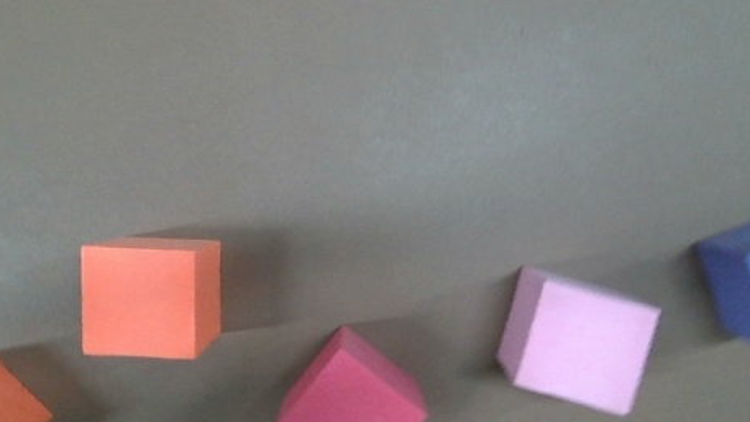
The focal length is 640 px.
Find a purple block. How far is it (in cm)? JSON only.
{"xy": [583, 342], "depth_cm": 33.4}
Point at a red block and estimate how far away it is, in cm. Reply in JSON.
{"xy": [348, 411], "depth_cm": 34.0}
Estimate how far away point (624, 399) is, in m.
0.336
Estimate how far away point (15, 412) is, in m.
0.383
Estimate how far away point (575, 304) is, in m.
0.333
